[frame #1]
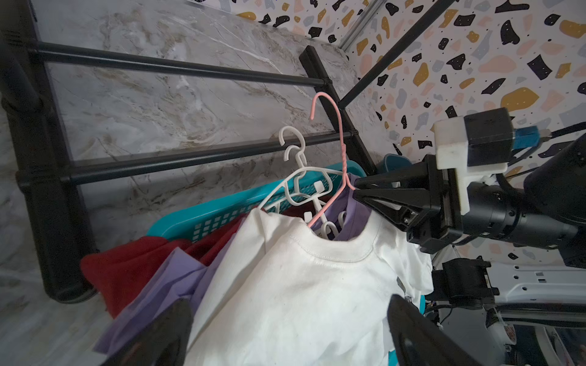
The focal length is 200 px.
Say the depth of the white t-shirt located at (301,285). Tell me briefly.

Maybe 19 centimetres.

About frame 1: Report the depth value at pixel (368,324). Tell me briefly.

Looks like 22 centimetres.

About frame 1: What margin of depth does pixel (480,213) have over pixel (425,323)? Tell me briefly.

Close to 14 centimetres.

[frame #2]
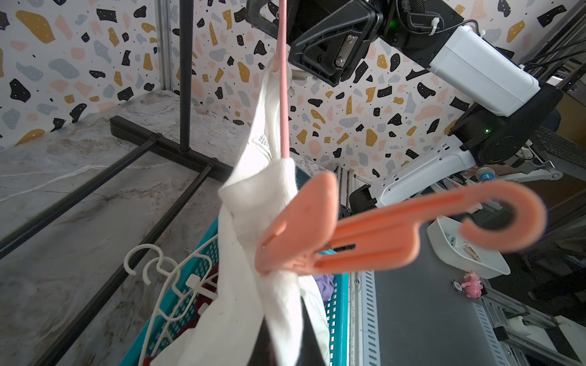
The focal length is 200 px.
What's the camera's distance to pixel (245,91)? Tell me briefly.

Close to 74 centimetres.

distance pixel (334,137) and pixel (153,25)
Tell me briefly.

Roughly 68 centimetres in a straight line.

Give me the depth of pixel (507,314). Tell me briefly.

Around 64 centimetres.

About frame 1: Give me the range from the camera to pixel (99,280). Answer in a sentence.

That's 16 centimetres.

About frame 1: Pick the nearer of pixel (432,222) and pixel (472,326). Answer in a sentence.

Pixel (432,222) is in front.

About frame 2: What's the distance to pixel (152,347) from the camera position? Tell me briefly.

Depth: 24 centimetres.

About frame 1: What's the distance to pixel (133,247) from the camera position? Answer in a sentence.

Pixel (133,247) sits about 17 centimetres away.

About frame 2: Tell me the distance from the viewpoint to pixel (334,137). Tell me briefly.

About 78 centimetres from the camera.

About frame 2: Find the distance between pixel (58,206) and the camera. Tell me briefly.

Estimated at 36 centimetres.

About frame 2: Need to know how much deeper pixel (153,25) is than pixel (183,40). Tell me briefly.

28 centimetres.

